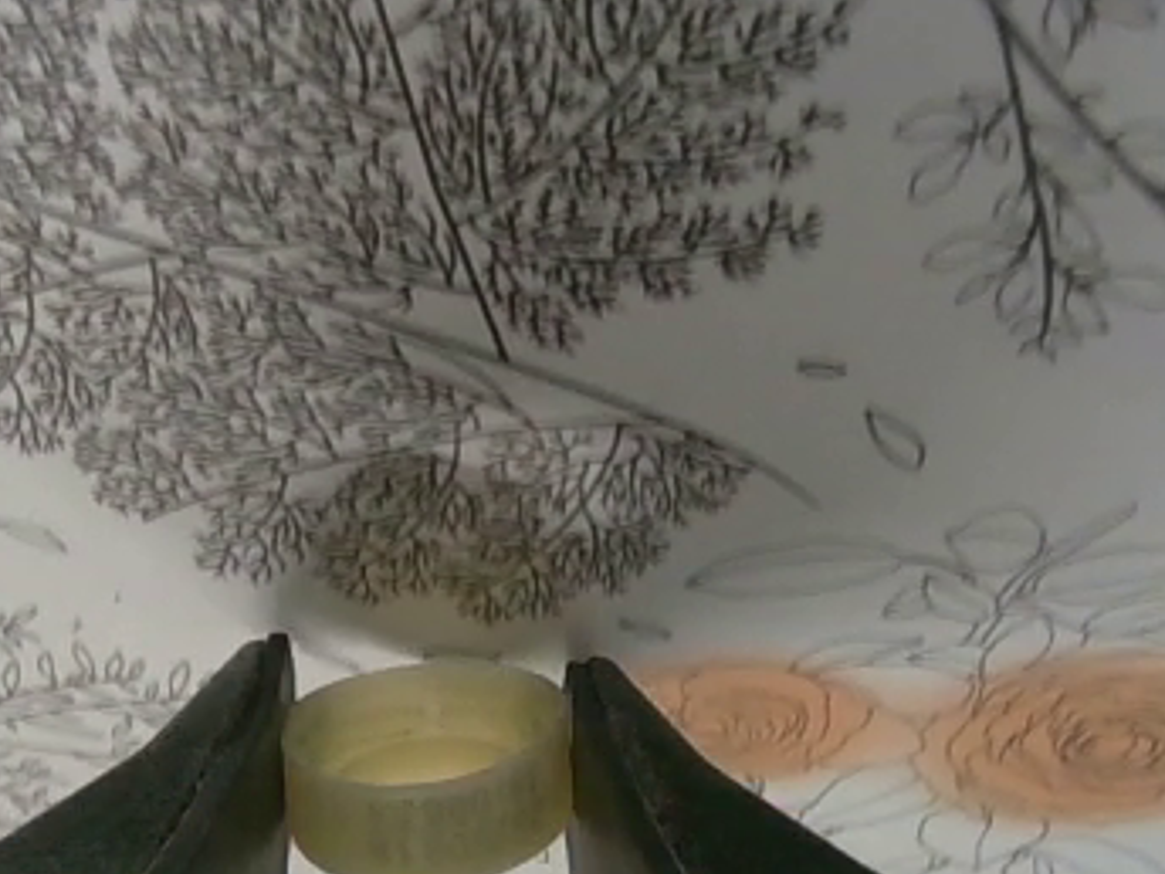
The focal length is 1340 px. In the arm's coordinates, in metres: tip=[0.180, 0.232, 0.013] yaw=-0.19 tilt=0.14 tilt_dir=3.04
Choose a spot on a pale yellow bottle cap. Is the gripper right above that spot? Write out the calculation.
Pale yellow bottle cap: at (428, 767)
Going straight down, the gripper lands at: (431, 677)
Gap right in the image ≈ 0.002 m
Gap up in the image ≈ 0.004 m
Image right, in the arm's axes = (cos(yaw), sin(yaw)) = (cos(-0.19), sin(-0.19)) = (0.982, -0.189)
Image up, in the arm's axes = (-sin(yaw), cos(yaw)) = (0.189, 0.982)
Move = gap right × image right + gap up × image up = 0.002 × (0.982, -0.189) + 0.004 × (0.189, 0.982) = (0.003, 0.004) m
Goal = tip + move = (0.180, 0.232) + (0.003, 0.004) = (0.183, 0.236) m
Length of the move = √(0.003² + 0.004²) = 0.005 m
Lined up (within 0.02 m)? 0.005 < 0.02, so yes
